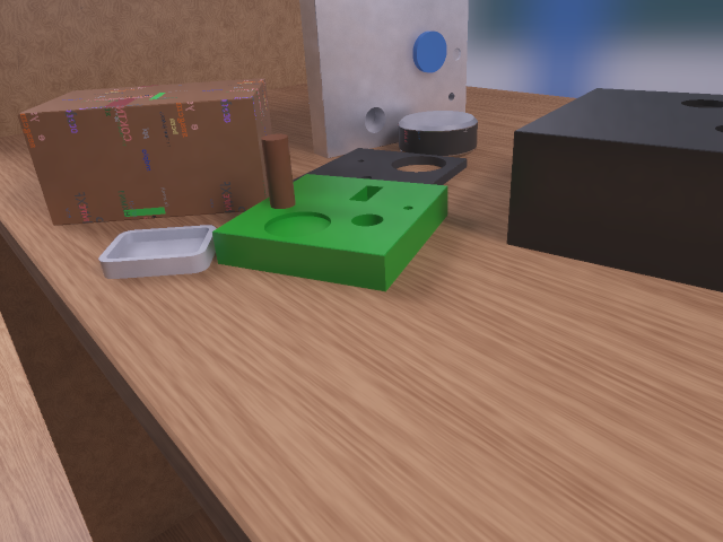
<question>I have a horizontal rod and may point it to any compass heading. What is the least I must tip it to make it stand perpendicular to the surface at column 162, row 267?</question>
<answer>0°.</answer>
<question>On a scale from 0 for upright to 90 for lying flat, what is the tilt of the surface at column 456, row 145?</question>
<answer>0°.</answer>
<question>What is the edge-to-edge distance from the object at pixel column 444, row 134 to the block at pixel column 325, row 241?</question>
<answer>0.14 metres.</answer>
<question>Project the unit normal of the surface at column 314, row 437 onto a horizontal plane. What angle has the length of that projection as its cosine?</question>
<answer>90°.</answer>
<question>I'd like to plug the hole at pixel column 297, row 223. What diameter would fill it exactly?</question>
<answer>0.05 metres.</answer>
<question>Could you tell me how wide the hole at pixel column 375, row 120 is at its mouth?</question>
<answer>0.03 metres.</answer>
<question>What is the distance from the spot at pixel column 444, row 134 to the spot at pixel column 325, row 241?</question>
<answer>0.27 metres.</answer>
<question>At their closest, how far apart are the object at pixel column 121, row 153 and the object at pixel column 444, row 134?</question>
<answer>0.14 metres.</answer>
